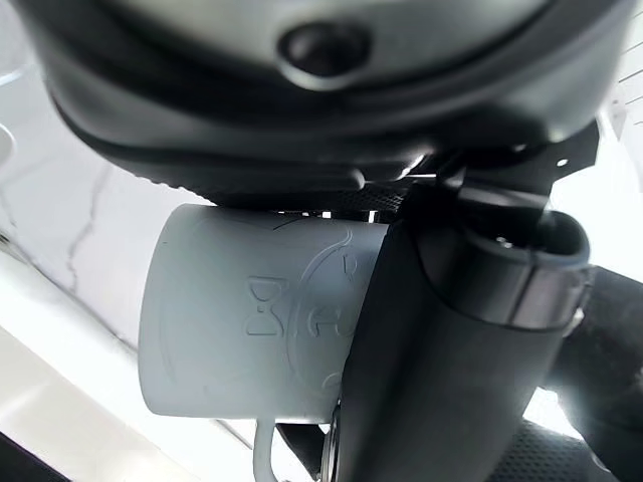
How far do you reckon point (201, 96) is from point (298, 182)? [mm] -> ~25 mm.
point (68, 233) further from lens than point (298, 182)
Write 1 for yes and 0 for no. -> 1
What's the camera depth reading for point (430, 241)? [mm] -> ~61 mm.
Which is nearer in depth, point (101, 263) or point (201, 96)? -> Point (201, 96).
depth of point (529, 324)
[mm] -> ~68 mm.
Can you measure point (529, 324) to point (110, 58)? [mm] -> ~93 mm.
